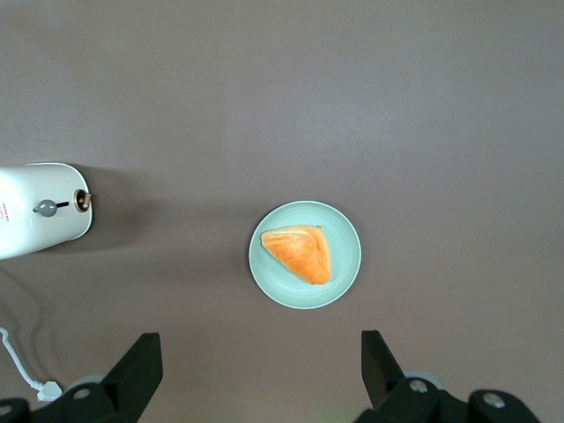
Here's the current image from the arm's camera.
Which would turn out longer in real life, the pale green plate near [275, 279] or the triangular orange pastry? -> The pale green plate
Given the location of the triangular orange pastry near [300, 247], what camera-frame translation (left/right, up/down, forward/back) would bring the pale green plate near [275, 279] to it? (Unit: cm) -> 4.5cm to the right, 6.4cm up, 3.7cm back
